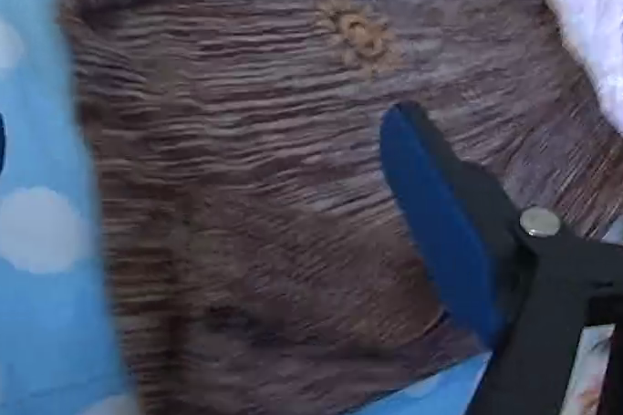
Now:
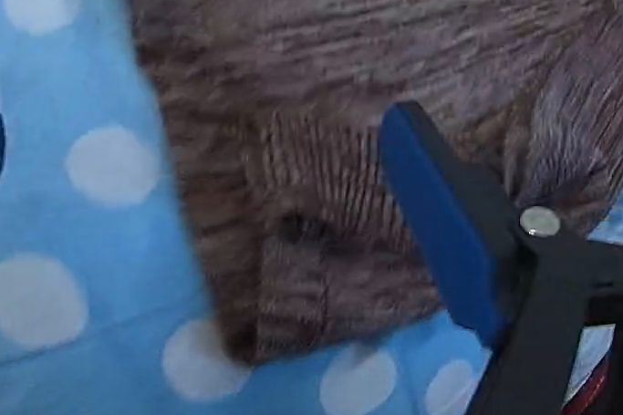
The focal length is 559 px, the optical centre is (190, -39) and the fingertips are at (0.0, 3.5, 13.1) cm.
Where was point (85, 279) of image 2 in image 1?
out of view
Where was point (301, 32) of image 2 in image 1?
[254, 104]
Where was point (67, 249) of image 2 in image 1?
out of view
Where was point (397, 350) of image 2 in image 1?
out of view
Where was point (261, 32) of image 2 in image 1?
[212, 101]
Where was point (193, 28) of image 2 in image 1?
[141, 90]
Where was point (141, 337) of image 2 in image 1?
[54, 411]
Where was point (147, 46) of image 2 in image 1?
[89, 104]
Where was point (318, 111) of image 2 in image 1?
[263, 192]
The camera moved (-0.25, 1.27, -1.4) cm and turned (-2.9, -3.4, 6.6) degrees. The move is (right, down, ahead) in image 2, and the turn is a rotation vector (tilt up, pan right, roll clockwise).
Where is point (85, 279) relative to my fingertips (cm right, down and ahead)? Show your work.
In image 1: out of view, so can't triangulate
Depth by eye ≈ 14.8 cm
Right of the camera ≈ -3.2 cm
Down from the camera ≈ 9.7 cm
From the fingertips = (right, down, depth) - fingertips = (-3.2, 9.7, 14.8) - (0.0, 3.5, 13.1) = (-3.2, 6.2, 1.7) cm
Would the fingertips close on that exact spot? no
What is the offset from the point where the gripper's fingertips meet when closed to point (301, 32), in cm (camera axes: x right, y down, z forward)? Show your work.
In image 1: (254, 104)
Lens distortion: too large to triangulate
Depth by eye ≈ 23.7 cm
Right of the camera = (x - centre x) · depth / focal length = (301 - 190) · 23.7 / 559 = 4.7 cm
Down from the camera = (y - centre y) · depth / focal length = (32 - (-39)) · 23.7 / 559 = 3.0 cm
From the fingertips = (right, down, depth) - fingertips = (4.7, 3.0, 23.7) - (0.0, 3.5, 13.1) = (4.7, -0.5, 10.6) cm
Would the fingertips close on that exact spot? no
